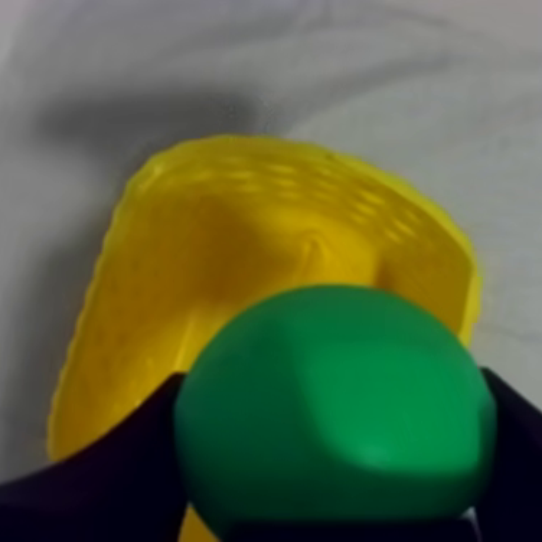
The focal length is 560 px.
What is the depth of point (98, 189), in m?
0.395
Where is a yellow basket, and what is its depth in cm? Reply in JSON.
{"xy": [248, 245], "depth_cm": 38.3}
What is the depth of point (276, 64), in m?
0.400
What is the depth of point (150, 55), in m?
0.405
